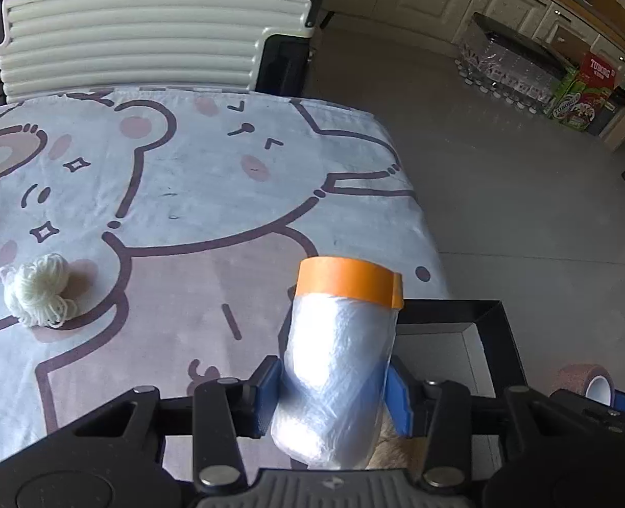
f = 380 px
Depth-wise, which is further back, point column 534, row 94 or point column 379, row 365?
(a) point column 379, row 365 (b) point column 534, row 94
(b) point column 534, row 94
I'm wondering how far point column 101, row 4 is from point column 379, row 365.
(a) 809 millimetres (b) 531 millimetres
(b) 531 millimetres
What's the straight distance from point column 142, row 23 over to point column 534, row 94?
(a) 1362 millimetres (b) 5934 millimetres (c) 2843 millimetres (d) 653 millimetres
(a) 1362 millimetres
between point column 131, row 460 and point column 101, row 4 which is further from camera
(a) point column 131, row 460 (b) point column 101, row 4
(b) point column 101, row 4
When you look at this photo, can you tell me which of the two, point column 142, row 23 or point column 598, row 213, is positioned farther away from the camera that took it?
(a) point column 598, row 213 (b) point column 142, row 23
(a) point column 598, row 213
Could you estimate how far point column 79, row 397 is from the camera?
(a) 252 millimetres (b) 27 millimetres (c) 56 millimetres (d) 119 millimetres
(a) 252 millimetres
